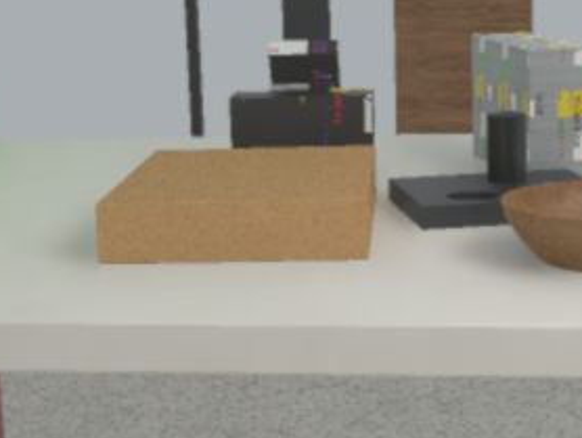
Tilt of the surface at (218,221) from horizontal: 90 deg
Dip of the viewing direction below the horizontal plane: 11 deg
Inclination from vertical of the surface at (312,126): 0 deg
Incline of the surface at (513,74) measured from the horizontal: 90 deg
